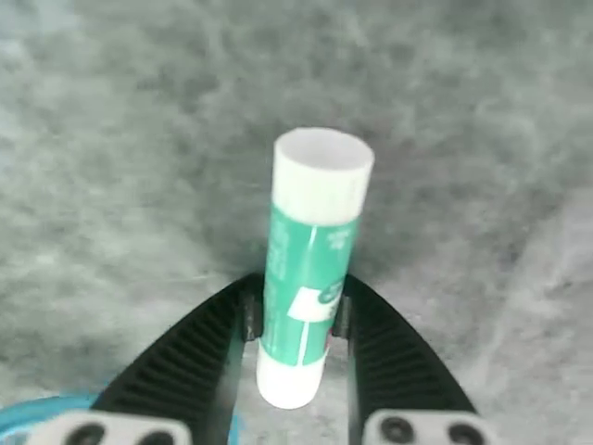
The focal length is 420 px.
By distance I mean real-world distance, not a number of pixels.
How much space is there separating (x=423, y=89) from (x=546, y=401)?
154 mm

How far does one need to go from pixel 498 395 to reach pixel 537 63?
0.437ft

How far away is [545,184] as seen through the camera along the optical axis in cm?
10.8

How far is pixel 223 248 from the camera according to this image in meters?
0.112

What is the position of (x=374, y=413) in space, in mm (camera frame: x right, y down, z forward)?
(14, 37, 81)

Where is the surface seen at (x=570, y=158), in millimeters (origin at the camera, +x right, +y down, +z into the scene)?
(66, -16, 104)

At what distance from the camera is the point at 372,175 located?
0.103m

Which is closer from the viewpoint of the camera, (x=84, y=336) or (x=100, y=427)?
(x=100, y=427)

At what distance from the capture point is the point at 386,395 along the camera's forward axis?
8.6 centimetres

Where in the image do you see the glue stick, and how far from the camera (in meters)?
(316, 214), 0.088 meters

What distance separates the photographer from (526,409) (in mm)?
178

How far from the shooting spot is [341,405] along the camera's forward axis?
16.3cm

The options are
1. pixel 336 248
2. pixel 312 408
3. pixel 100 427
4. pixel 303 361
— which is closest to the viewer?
pixel 100 427

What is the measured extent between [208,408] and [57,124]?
0.066m

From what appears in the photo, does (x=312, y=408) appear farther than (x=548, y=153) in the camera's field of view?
Yes

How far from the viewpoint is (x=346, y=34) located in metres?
0.083

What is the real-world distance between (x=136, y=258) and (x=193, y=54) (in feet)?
0.185

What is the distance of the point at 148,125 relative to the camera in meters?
0.090
